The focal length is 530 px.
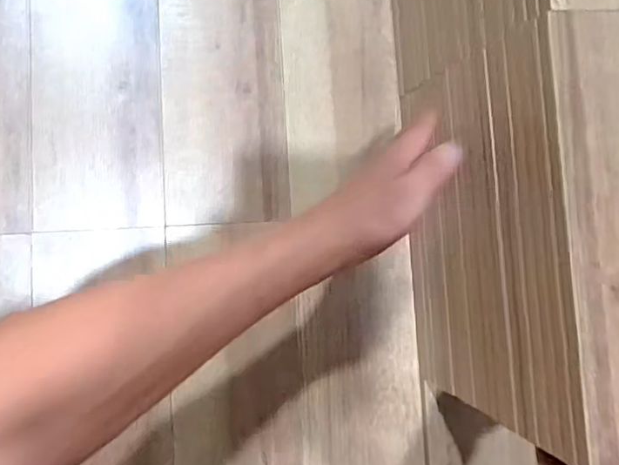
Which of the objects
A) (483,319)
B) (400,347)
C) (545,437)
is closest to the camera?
(545,437)

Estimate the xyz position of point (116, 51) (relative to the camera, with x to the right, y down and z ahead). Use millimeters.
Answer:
(-202, -189, 523)

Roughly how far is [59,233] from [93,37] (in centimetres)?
20.7

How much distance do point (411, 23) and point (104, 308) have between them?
0.45 metres

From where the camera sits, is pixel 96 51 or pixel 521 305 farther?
pixel 96 51

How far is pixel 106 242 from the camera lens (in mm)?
522

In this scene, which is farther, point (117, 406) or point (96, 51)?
point (96, 51)

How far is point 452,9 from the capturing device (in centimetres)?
47.8

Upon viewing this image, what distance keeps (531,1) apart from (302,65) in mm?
252

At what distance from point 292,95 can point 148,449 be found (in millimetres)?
389

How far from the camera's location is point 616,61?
37.9 cm

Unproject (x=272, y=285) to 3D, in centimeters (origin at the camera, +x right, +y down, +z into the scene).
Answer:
(-2.3, 3.0, 31.6)

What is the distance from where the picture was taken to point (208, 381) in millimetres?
544

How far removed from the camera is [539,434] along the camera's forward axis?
41.2 cm

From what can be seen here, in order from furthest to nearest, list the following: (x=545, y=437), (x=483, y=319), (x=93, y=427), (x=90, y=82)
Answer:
(x=90, y=82) > (x=483, y=319) > (x=545, y=437) > (x=93, y=427)

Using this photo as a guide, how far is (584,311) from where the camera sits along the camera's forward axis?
1.211 feet

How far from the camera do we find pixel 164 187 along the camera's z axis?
53.5 cm

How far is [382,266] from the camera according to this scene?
0.59 m

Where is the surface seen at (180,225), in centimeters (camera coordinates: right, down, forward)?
(-13.5, -0.8, 54.3)

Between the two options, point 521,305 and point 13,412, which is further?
point 521,305

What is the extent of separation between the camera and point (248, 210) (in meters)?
0.56

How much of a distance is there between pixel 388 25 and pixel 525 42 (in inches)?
9.22

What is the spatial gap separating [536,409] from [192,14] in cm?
47.3
